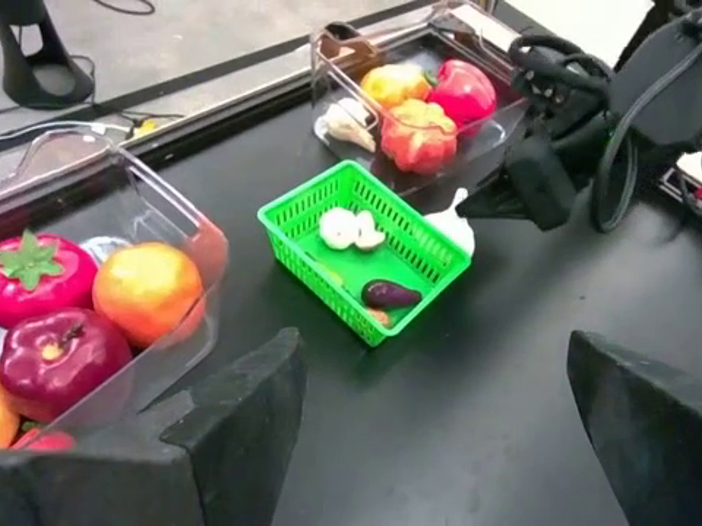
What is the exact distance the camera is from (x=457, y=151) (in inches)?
20.86

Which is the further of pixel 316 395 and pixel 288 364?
pixel 316 395

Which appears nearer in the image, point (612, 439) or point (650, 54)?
point (612, 439)

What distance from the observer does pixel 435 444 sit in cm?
36.3

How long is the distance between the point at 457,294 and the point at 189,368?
0.797 feet

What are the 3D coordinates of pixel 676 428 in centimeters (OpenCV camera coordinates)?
(4.9, 2.5, 6.6)

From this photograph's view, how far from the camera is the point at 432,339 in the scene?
0.417 metres

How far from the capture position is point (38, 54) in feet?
5.677

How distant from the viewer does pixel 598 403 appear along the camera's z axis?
88mm

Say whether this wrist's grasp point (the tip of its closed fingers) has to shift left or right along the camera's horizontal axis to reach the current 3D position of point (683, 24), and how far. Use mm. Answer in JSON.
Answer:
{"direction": "right", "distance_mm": 166}

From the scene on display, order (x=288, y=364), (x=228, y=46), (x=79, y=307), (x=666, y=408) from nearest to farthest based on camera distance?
(x=666, y=408)
(x=288, y=364)
(x=79, y=307)
(x=228, y=46)

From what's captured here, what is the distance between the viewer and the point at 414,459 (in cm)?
35.4

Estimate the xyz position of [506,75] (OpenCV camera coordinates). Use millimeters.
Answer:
(225, -271, 664)

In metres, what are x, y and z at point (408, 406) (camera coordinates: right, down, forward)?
(0.047, 0.116, 0.378)

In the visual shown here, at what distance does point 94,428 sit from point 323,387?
155mm

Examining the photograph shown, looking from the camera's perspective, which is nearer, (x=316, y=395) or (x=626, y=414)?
(x=626, y=414)

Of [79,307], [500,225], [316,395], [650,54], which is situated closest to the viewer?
[650,54]

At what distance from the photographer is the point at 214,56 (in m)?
2.025

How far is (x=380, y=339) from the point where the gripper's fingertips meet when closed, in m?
0.276

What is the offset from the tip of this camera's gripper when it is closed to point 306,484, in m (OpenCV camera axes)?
(-0.052, 0.136, 0.228)

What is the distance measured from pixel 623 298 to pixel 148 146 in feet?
1.663

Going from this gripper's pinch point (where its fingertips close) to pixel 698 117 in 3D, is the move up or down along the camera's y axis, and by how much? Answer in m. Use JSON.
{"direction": "up", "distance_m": 0.104}

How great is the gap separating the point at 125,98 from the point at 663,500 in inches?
79.55

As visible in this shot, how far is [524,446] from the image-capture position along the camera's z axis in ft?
1.216

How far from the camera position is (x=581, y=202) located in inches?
22.05

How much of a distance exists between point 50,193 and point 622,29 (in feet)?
3.310

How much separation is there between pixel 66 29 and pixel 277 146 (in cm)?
194.2
